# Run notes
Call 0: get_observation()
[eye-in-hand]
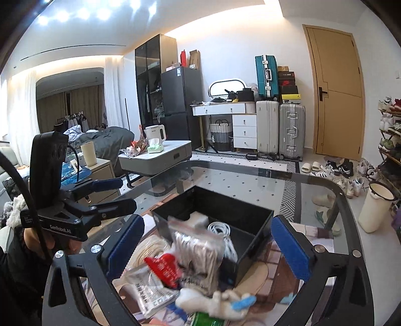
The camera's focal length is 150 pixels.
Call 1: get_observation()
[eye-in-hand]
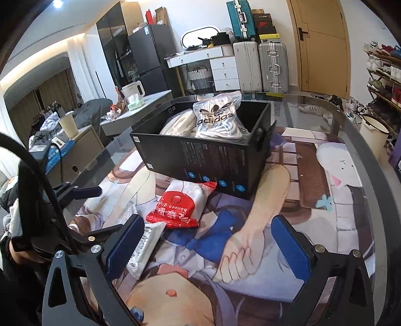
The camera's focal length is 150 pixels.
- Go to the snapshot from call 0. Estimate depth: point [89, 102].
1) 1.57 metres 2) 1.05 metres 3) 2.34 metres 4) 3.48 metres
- 4
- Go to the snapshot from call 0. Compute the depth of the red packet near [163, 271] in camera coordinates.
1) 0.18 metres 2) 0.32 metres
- 1
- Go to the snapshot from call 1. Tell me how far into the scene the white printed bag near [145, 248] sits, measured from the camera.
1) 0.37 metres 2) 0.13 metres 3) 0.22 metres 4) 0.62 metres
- 2
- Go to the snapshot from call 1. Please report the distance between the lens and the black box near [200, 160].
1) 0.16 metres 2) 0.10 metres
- 1
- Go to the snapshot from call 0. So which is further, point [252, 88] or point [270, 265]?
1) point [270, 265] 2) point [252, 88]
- 2
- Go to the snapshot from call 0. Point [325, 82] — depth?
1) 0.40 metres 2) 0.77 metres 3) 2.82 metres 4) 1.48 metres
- 4
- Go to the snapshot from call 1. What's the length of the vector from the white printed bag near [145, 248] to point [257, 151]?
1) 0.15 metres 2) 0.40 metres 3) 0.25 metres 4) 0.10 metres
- 1
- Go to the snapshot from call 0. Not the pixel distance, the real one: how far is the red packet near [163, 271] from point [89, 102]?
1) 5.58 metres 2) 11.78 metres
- 1
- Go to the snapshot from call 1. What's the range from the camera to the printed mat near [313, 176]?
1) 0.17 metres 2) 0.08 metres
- 1
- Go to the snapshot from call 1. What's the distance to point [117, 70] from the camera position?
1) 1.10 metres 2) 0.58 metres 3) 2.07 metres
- 3
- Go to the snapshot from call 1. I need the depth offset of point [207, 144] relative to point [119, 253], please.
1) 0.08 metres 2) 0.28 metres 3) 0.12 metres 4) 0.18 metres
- 1
